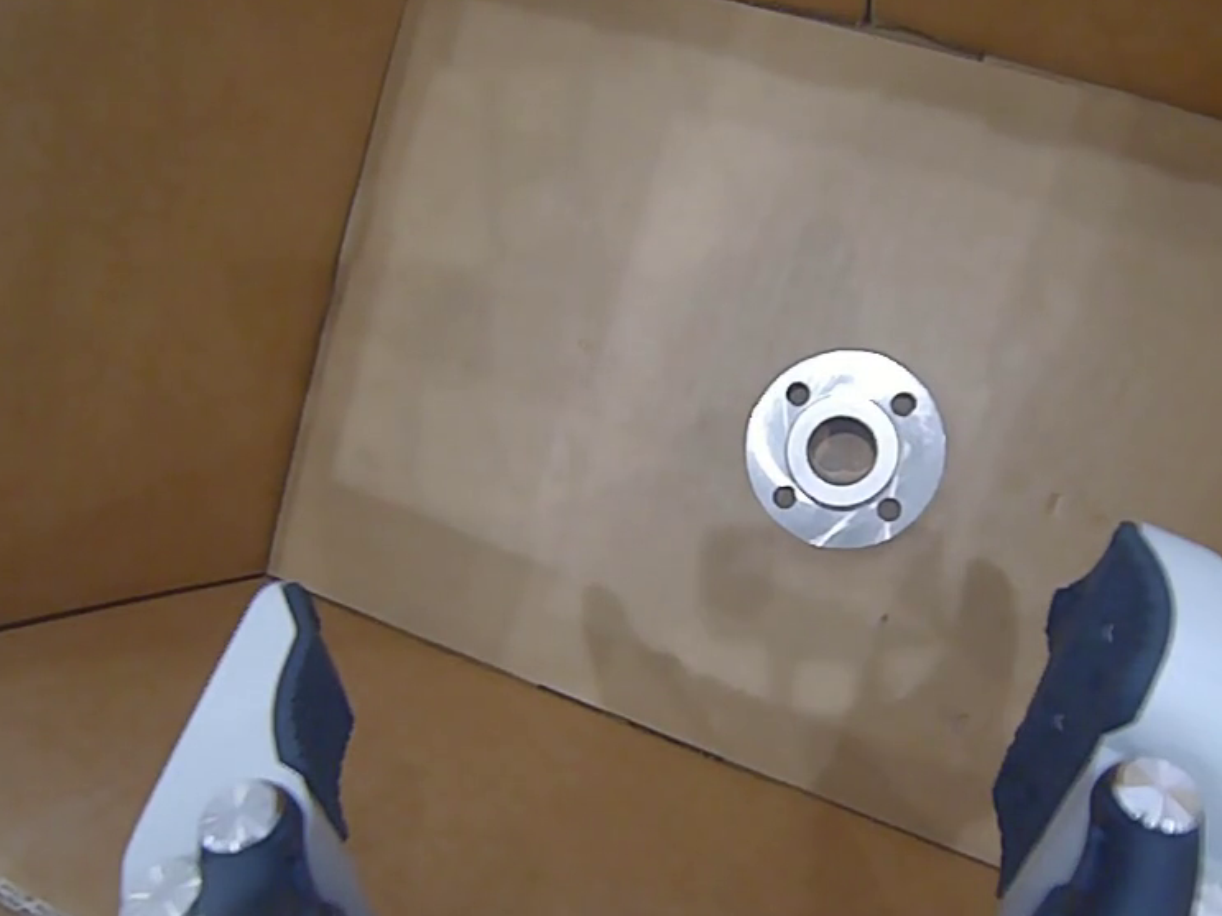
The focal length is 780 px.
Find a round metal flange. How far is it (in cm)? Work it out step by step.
Position in the image: (842, 441)
Edges: (745, 449), (944, 449)
Span in the image = 944 - 745 = 199 px
Physical span: about 5.7 cm
Depth = focal length * physical span / span in the image = 780 * 5.7 / 199 = 22.3 cm
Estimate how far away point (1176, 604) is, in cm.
8.3
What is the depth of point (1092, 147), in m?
0.207
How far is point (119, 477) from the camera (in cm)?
21.1
